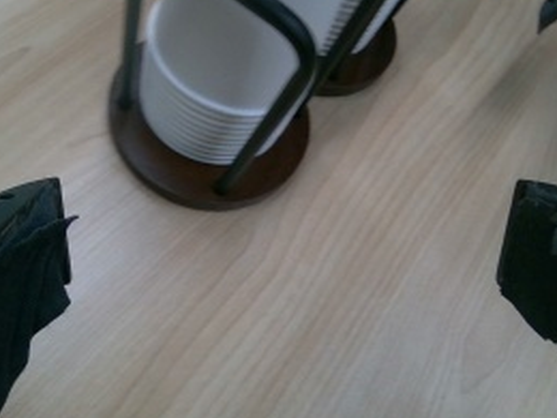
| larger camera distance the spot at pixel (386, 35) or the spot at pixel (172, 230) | spot at pixel (386, 35) |
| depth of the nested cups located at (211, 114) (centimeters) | 18.8 |
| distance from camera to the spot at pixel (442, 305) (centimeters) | 25.4 |
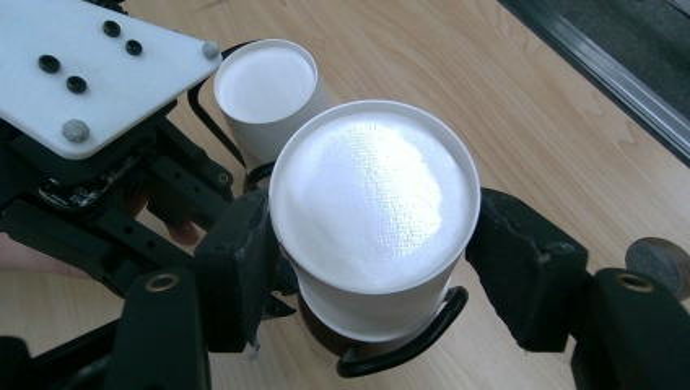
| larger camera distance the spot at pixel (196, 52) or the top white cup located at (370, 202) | spot at pixel (196, 52) |
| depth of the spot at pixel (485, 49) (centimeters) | 35.9 |
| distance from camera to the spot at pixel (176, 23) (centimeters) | 40.8 |
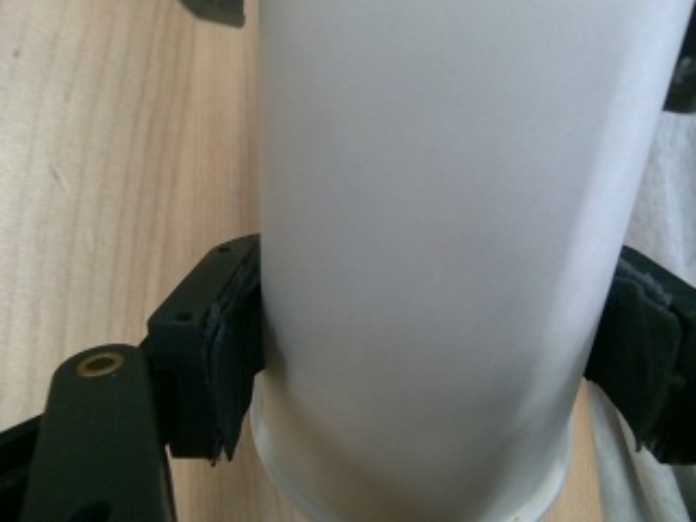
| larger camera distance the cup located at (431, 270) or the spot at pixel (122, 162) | spot at pixel (122, 162) |
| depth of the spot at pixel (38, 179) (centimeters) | 14.1 |
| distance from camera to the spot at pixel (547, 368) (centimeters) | 7.1 |
